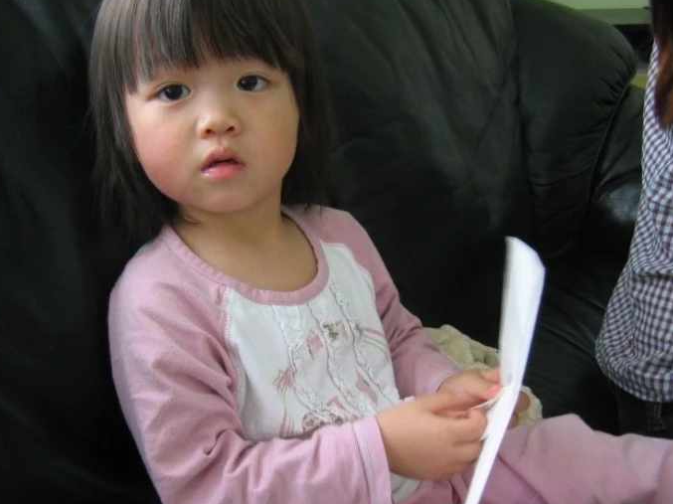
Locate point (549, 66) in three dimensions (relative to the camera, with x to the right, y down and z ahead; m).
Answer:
(0.40, -0.35, 1.51)

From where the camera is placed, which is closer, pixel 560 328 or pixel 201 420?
pixel 201 420

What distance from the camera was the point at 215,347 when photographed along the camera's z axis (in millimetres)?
800

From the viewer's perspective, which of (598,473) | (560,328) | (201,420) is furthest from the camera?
(560,328)

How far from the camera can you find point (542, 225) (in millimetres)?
1527

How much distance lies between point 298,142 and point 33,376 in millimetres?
408

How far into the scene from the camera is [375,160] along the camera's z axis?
1.21 meters

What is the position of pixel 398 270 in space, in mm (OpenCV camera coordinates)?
(97, 30, 1253)

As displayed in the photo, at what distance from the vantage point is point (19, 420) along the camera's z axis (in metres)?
0.77

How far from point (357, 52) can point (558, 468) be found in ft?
2.15

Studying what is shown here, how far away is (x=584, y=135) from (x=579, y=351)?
42cm

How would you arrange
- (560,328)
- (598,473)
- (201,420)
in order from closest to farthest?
(201,420) < (598,473) < (560,328)

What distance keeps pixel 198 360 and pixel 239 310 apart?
8cm

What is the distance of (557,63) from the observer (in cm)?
151

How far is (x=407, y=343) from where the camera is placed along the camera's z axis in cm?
104

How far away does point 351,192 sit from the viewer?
120 cm

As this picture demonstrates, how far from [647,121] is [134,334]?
72 cm

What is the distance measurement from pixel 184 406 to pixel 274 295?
0.18 metres

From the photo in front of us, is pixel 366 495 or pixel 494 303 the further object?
pixel 494 303

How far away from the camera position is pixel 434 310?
1312mm

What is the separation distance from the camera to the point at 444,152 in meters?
1.31

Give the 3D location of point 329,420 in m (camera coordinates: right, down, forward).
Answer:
(-0.01, 0.18, 0.85)

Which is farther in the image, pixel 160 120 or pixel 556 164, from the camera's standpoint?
pixel 556 164
